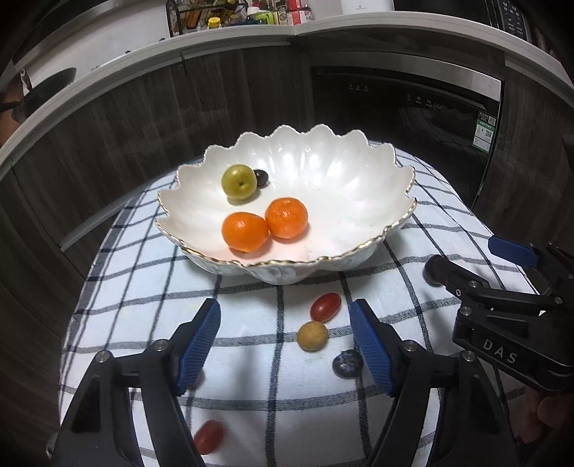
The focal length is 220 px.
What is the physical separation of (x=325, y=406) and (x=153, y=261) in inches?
9.54

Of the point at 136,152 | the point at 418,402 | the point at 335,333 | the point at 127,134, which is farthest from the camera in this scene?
the point at 136,152

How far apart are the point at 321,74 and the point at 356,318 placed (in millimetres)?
747

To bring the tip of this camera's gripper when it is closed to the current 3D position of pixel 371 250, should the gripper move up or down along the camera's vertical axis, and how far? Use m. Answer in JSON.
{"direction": "up", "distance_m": 0.030}

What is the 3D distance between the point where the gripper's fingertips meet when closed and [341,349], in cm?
6.6

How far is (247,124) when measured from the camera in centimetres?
63.0

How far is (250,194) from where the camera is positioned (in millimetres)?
284

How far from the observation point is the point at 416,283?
17.9 cm

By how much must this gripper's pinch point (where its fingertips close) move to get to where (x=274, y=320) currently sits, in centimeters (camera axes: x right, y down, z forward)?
(-0.8, 2.9, 4.6)

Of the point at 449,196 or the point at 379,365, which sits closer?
the point at 379,365

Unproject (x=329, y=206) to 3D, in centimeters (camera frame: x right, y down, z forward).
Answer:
(5.5, -4.6, 26.6)

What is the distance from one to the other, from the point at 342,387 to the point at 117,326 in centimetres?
22.7

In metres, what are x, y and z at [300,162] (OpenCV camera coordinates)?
(0.024, -0.128, 0.330)

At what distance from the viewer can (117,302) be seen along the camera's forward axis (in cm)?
19.8

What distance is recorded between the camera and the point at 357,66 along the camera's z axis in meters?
0.440

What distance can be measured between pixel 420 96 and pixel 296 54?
0.455 metres

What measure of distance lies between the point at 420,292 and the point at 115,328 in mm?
311

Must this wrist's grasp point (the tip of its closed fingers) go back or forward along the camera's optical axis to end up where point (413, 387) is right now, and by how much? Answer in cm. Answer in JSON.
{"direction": "back", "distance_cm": 7.9}

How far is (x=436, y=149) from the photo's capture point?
41.0 cm

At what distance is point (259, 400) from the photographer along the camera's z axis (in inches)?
5.05

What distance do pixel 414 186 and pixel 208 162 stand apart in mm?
311

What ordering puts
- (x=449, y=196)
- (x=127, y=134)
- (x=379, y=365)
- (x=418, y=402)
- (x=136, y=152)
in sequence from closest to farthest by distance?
(x=418, y=402), (x=379, y=365), (x=449, y=196), (x=127, y=134), (x=136, y=152)

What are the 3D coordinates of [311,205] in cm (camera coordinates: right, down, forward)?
(3.4, -4.9, 27.2)

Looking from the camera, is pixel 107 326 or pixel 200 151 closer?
pixel 107 326

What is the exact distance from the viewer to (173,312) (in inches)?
7.42

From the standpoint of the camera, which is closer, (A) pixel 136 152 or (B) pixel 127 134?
(B) pixel 127 134

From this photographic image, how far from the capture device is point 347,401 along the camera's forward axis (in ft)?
0.395
